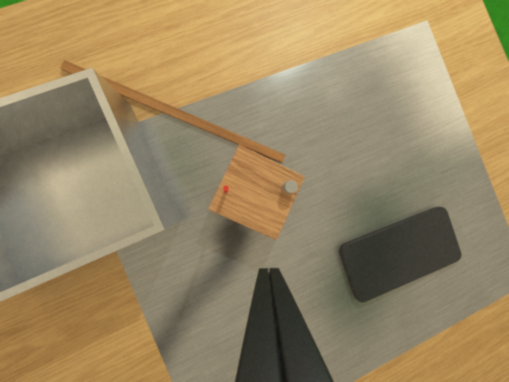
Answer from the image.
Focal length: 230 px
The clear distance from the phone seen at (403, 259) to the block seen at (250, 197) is 8 cm.
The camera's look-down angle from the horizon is 83°.
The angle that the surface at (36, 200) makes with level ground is 0°.
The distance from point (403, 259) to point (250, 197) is 21 cm.
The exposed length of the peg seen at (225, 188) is 7 cm.
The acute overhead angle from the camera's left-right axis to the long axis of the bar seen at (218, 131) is 22°.
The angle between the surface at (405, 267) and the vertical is 90°.
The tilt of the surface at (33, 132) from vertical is 0°.
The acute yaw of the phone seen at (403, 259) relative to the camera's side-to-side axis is 19°.
